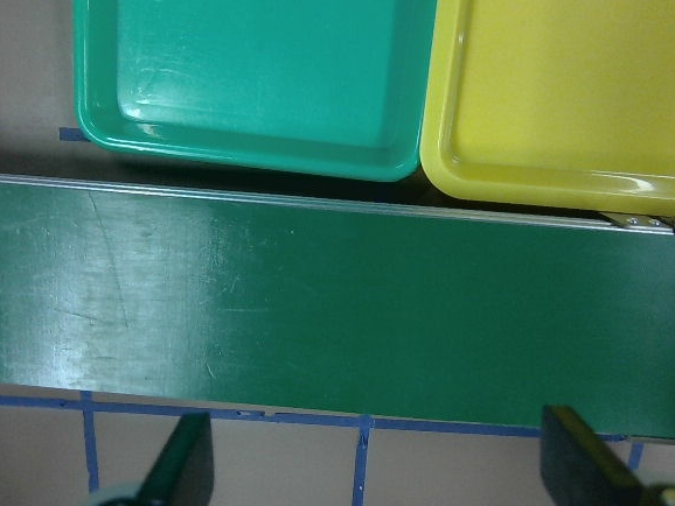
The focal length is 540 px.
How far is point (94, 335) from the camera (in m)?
0.378
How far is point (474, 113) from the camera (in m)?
0.396
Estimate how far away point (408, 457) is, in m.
0.480
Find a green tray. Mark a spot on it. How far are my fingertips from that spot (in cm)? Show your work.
Where the fingertips would meet: at (372, 421), depth ≈ 16.0 cm
Green tray: at (279, 57), depth ≈ 39.2 cm
Forward = object depth − fingertip depth = 39.2 − 16.0 = 23.2 cm
Right of the fingertips ≈ -5.0 cm
Down from the fingertips ≈ -17.9 cm
Total distance = √(forward² + right² + down²) = √(23.2² + (-5.0)² + (-17.9)²) = 29.7 cm
